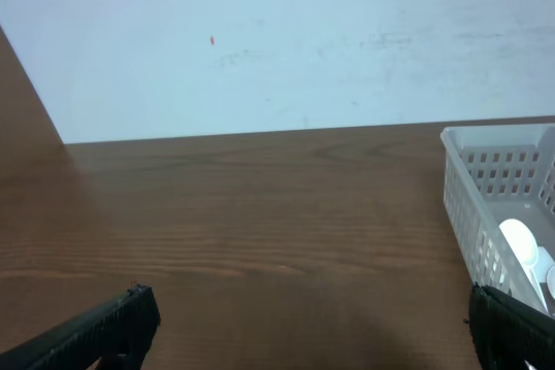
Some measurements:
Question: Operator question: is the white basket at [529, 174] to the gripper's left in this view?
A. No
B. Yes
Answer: A. No

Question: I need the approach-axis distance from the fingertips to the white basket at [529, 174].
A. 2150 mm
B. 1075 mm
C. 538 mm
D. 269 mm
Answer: D. 269 mm

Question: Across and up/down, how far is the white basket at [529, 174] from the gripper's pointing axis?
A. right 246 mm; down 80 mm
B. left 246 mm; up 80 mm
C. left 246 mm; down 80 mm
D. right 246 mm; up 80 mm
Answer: A. right 246 mm; down 80 mm

